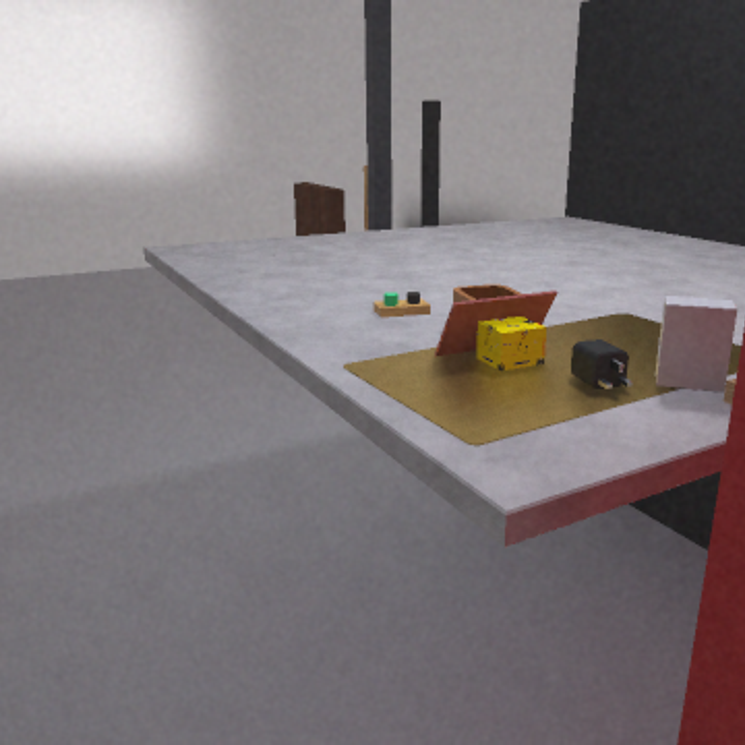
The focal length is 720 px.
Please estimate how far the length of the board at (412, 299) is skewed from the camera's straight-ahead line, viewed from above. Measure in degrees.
76
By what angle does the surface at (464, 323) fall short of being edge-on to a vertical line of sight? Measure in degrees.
30
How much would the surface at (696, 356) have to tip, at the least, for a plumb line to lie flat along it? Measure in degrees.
0
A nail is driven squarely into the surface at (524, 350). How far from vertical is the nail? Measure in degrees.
90
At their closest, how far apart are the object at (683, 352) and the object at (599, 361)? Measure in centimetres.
2.9
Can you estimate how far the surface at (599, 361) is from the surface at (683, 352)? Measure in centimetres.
8.2
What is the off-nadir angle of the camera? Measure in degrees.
71
